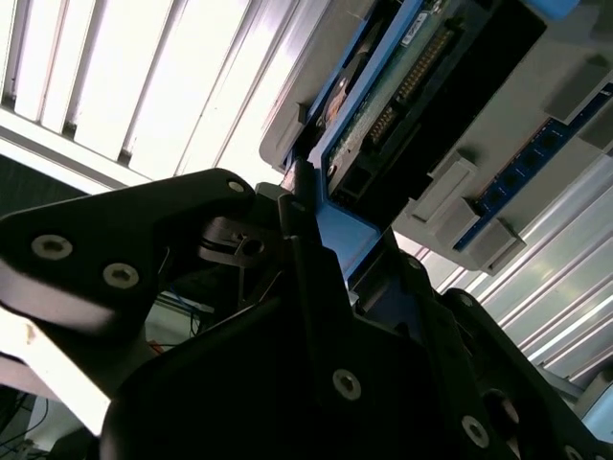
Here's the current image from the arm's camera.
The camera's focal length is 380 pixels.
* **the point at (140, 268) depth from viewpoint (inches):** 3
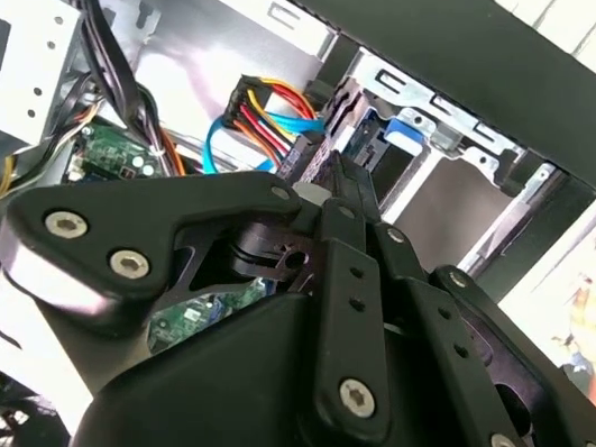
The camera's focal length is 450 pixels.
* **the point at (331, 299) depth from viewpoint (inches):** 3
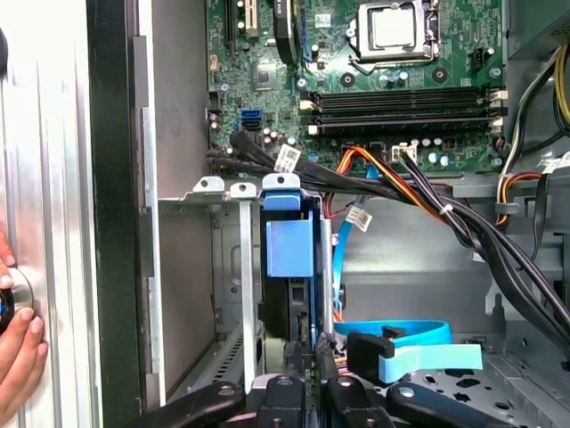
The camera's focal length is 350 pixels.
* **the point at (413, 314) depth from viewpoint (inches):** 12
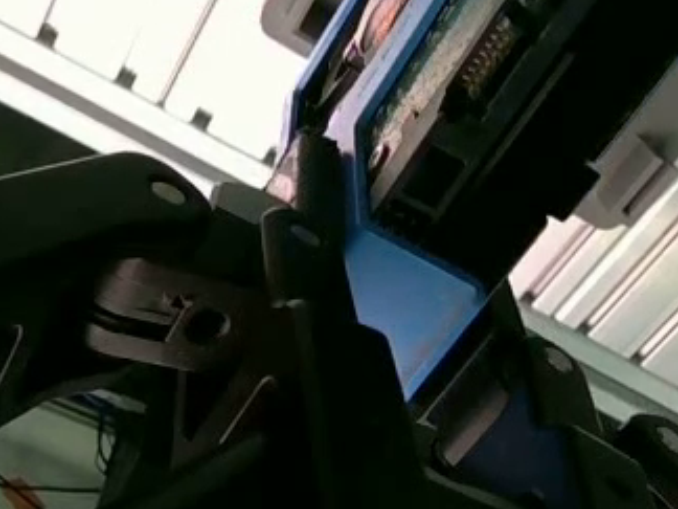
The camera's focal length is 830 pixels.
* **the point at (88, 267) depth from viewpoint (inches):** 4
